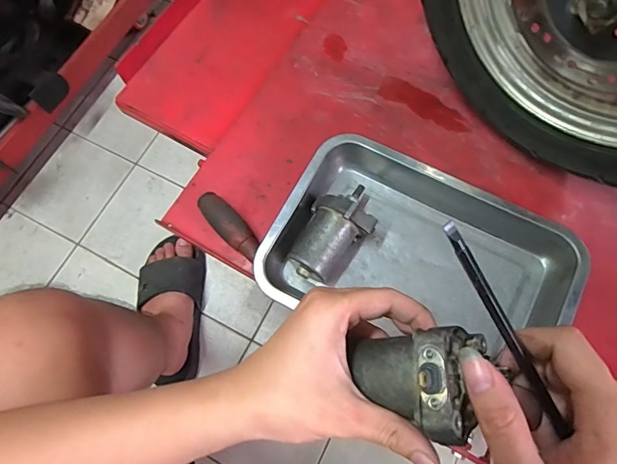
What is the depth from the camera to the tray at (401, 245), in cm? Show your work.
Opposite edges: (286, 200), (568, 324)
Real span across the view ≈ 33.9 cm
Span in the image = √((568 - 286)² + (324 - 200)²) = 308 px
Focal length ≈ 440 px
Distance from the camera = focal length × real span / span in the image = 440 × 33.9 / 308 = 48.4 cm
